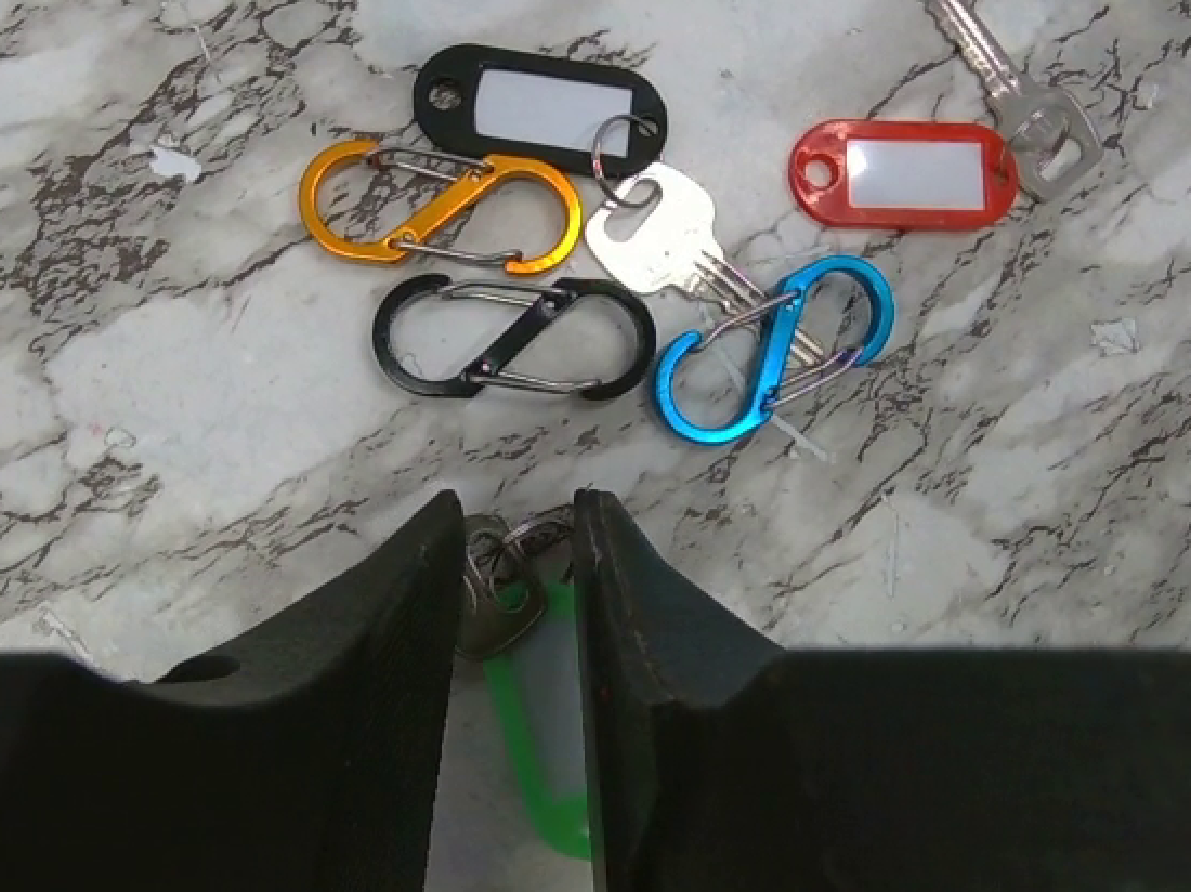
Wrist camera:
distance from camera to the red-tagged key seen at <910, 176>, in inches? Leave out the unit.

6.8

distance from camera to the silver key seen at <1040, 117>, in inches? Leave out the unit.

7.0

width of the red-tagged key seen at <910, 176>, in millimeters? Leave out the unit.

22

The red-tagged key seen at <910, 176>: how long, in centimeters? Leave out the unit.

4.9

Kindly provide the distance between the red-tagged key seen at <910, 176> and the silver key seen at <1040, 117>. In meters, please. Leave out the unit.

0.034

